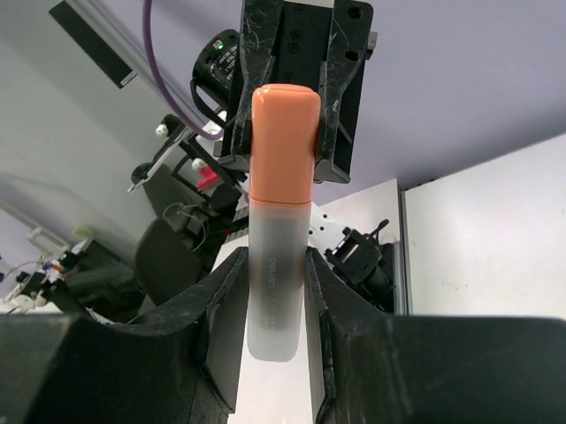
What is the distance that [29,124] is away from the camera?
231.0 cm

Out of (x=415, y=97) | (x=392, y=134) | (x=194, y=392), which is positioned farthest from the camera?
(x=392, y=134)

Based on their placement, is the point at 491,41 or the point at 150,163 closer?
the point at 491,41

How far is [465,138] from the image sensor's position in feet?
2.362

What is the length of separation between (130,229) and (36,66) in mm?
1288

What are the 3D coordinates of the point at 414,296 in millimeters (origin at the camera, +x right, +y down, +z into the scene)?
(211, 148, 589)

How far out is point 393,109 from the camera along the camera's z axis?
2.315 feet

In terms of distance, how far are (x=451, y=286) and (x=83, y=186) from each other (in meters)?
2.672

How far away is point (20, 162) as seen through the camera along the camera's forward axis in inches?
93.00

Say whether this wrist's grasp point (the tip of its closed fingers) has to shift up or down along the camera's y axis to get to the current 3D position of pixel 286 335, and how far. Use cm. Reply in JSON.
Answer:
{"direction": "down", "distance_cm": 3.7}

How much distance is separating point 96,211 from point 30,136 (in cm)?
65.2

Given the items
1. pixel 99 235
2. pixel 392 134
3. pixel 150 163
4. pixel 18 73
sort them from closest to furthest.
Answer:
pixel 392 134, pixel 150 163, pixel 18 73, pixel 99 235

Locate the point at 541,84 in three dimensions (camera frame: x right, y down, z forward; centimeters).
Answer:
(45.6, -22.7, 62.2)

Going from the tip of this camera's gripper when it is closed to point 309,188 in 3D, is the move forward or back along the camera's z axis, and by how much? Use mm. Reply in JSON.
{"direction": "back", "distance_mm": 18}

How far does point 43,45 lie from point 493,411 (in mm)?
2975

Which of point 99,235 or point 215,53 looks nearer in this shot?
point 215,53

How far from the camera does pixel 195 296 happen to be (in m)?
0.090

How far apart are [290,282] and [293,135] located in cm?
6.0

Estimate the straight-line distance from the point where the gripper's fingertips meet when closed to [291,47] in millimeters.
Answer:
119

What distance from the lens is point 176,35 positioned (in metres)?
0.660

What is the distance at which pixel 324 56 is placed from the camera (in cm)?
19.7

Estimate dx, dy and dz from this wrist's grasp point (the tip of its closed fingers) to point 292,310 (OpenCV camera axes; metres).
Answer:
(0.007, 0.024, 0.000)

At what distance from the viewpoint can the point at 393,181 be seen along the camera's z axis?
32.14 inches

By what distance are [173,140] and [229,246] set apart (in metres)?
0.368

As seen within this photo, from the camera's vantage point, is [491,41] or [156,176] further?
[156,176]

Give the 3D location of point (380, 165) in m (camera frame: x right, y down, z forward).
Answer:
(0.210, -0.102, 0.808)

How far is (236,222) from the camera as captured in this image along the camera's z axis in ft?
3.911
